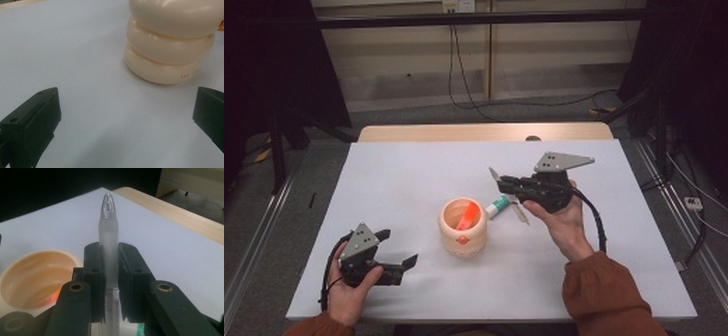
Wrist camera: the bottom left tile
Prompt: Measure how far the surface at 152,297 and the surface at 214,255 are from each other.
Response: about 32.0 cm

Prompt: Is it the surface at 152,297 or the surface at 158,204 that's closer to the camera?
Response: the surface at 152,297

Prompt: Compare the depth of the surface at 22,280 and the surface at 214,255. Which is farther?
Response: the surface at 214,255

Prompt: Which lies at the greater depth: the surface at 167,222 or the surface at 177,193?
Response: the surface at 177,193

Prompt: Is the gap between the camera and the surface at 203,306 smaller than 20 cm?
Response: no

